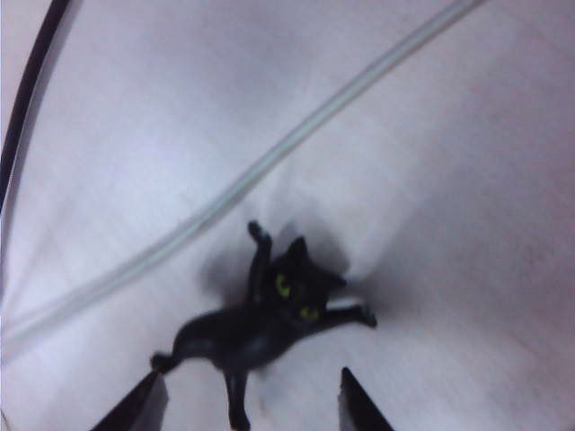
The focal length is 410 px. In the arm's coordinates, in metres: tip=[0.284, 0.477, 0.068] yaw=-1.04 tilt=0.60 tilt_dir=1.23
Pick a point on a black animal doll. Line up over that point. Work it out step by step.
Black animal doll: pixel (282, 310)
Spot straight below the gripper: (276, 353)
Error right in the picture ≈ 0.001 m
Error up in the picture ≈ 0.012 m
Picture right, in the arm's axes = (cos(yaw), sin(yaw)) = (cos(-1.04), sin(-1.04)) = (0.506, -0.862)
Picture up, in the arm's axes = (-sin(yaw), cos(yaw)) = (0.862, 0.506)
Move = error right × picture right + error up × picture up = 0.001 × (0.506, -0.862) + 0.012 × (0.862, 0.506) = (0.011, 0.005) m
Target = tip + move = (0.284, 0.477) + (0.011, 0.005) = (0.295, 0.482) m
Distance to move = √(0.011² + 0.005²) = 0.012 m
Lined up already (within 0.02 m)? 0.012 < 0.02, so yes
